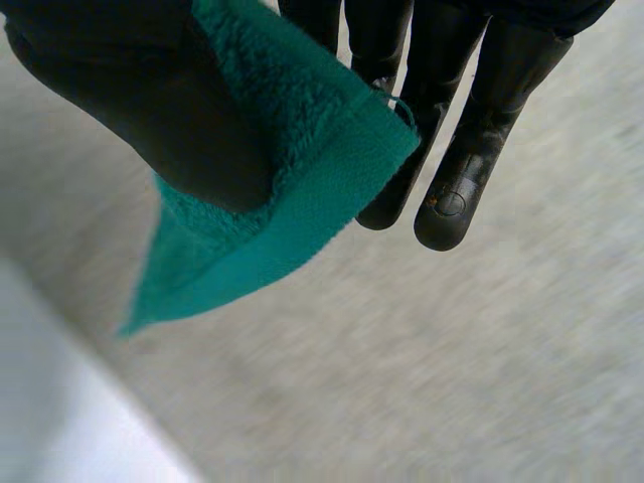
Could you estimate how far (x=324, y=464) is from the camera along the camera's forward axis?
59.1 centimetres

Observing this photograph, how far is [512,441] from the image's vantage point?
58.0cm

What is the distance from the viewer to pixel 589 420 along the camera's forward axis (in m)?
0.573

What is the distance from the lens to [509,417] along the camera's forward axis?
58.1 centimetres

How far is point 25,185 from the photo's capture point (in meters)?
0.619

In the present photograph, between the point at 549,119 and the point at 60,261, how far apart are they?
0.773m

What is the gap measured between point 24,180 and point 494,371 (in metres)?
0.780

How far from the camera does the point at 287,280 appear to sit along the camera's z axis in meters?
0.602

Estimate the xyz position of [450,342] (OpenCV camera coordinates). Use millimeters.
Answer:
(196, 155, 588)

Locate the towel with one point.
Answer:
(301, 150)

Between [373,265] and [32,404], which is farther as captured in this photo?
[373,265]

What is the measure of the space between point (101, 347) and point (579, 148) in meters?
0.777

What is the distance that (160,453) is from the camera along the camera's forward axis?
566 millimetres

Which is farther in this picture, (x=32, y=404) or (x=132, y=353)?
(x=132, y=353)

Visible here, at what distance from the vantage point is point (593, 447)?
22.54 inches

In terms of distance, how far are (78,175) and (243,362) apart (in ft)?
1.277

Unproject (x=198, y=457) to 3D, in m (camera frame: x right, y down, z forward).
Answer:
(-0.181, 0.331, 0.594)
